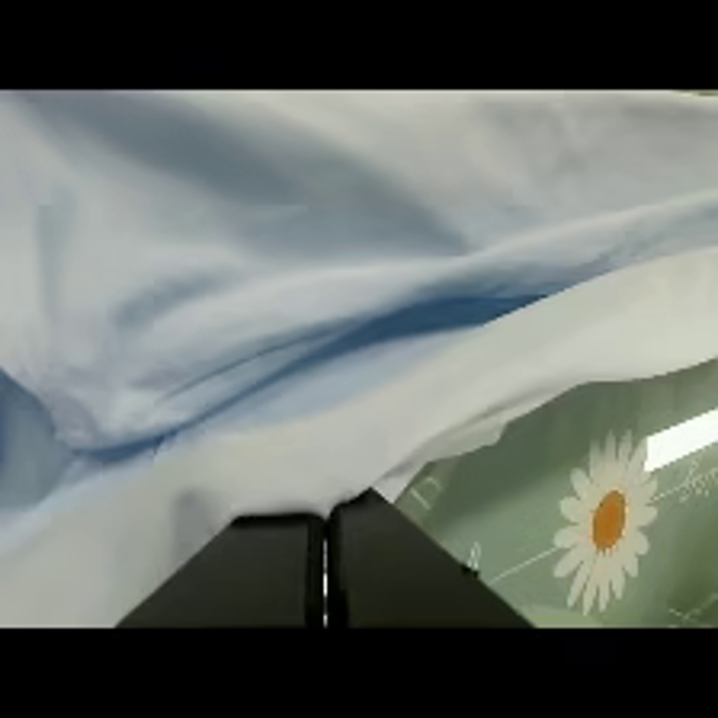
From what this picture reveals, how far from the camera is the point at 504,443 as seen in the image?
1.369ft

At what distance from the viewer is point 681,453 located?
0.543m

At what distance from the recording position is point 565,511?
0.461 m

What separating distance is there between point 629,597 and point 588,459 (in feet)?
0.399

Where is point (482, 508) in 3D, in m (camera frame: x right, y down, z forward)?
(0.079, 0.073, 0.411)

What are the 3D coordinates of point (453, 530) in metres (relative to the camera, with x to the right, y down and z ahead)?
(0.062, 0.082, 0.399)

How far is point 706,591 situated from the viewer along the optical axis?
1.954ft

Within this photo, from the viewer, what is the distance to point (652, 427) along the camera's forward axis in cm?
51.3

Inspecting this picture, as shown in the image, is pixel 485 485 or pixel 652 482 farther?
pixel 652 482

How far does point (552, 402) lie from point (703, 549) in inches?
9.45

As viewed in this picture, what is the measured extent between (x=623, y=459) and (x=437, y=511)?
17.2 cm

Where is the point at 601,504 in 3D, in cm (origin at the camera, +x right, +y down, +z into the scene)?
(16.8, 8.4, 48.5)

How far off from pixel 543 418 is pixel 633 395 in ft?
0.307

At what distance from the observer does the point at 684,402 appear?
536mm

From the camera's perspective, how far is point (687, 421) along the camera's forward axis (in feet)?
1.781

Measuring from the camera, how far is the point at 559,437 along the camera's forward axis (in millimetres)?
448

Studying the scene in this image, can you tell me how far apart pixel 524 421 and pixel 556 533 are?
8.1 centimetres

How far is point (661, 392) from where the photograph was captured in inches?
20.30

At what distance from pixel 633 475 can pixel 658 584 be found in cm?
9.9
